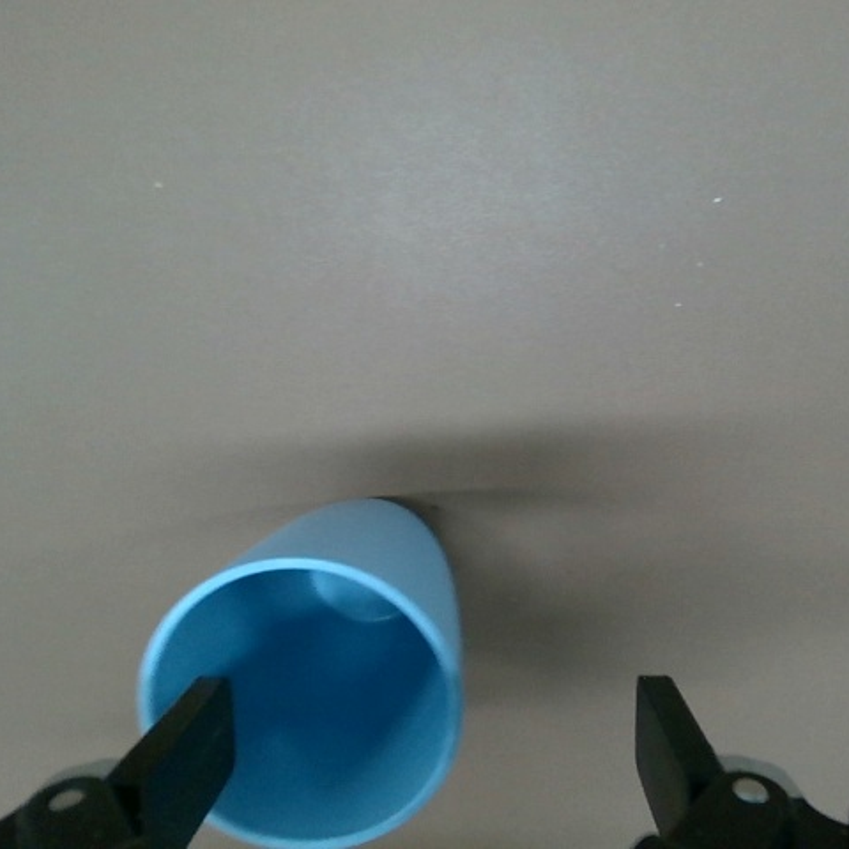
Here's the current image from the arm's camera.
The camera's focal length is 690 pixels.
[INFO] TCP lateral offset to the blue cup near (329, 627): 4.4 cm to the left
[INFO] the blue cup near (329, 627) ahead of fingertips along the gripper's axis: 8.1 cm
